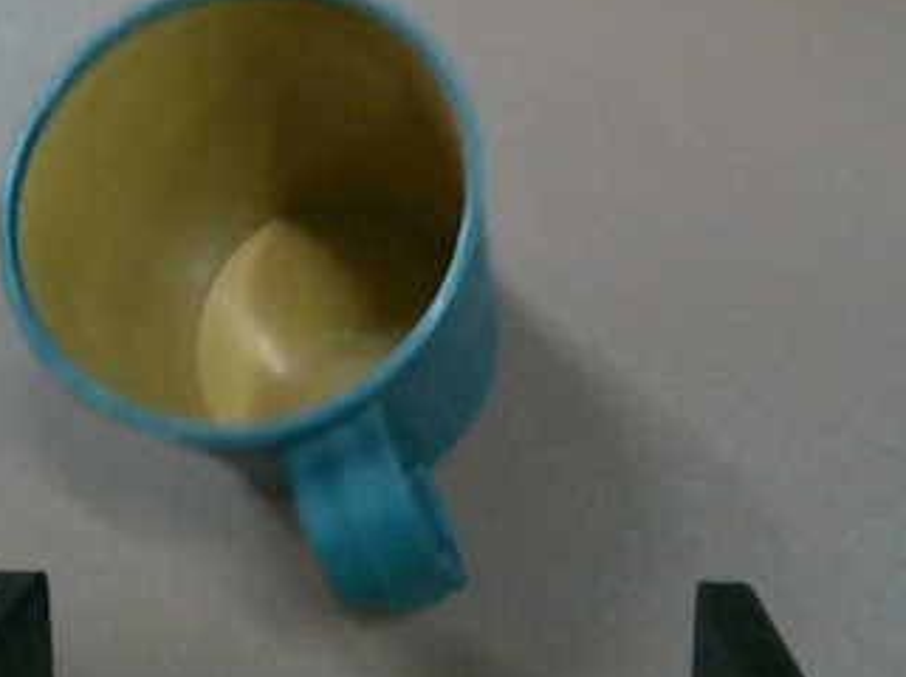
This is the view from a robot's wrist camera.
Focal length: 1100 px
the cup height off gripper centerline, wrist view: Up: 5 cm
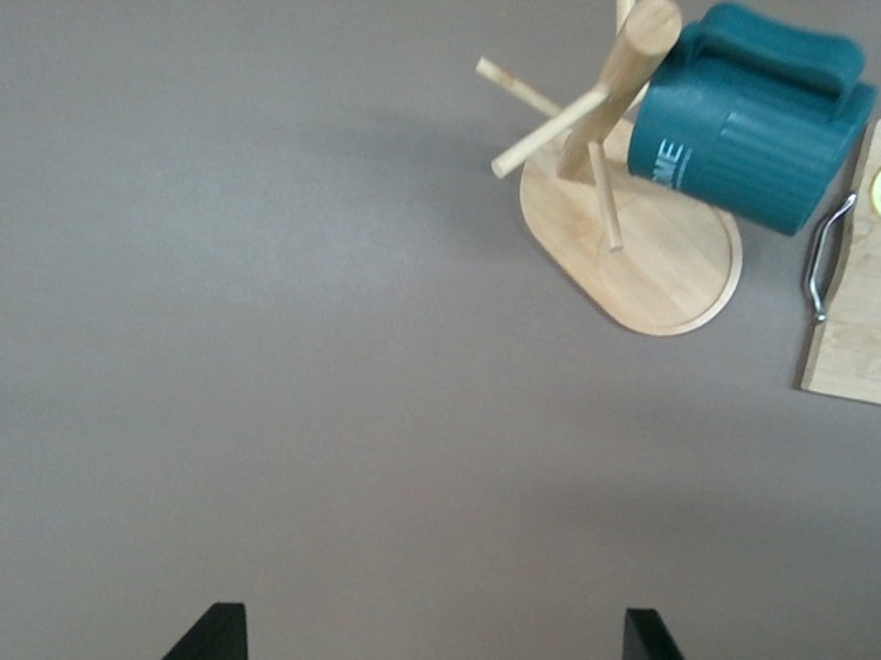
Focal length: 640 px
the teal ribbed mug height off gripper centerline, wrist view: Up: 19 cm
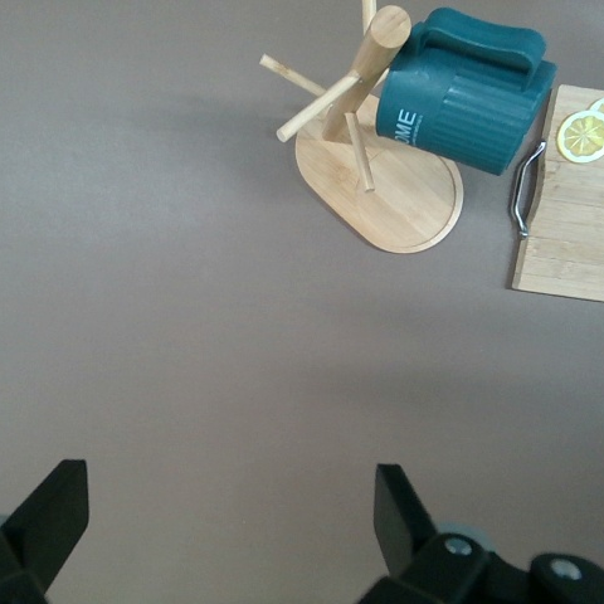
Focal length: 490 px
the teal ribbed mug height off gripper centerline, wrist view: Up: 19 cm
